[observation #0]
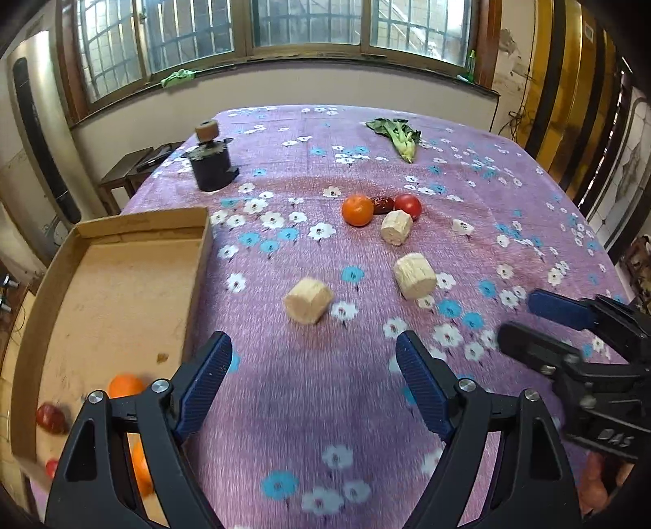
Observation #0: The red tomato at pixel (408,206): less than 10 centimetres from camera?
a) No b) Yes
a
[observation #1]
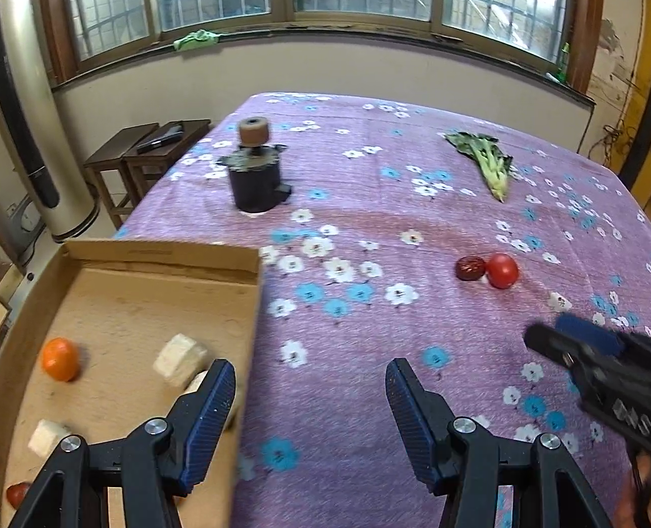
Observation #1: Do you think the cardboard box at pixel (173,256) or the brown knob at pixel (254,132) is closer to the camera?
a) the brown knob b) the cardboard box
b
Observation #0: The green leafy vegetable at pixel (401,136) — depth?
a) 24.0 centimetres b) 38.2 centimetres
b
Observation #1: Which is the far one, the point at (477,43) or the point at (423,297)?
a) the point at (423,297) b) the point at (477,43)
b
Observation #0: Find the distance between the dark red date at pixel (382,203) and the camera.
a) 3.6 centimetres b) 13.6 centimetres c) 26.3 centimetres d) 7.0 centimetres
c
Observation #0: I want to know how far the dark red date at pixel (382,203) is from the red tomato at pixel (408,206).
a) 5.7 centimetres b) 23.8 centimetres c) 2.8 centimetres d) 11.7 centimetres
c
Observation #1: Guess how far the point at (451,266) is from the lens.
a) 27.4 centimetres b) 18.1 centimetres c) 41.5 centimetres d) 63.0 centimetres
a
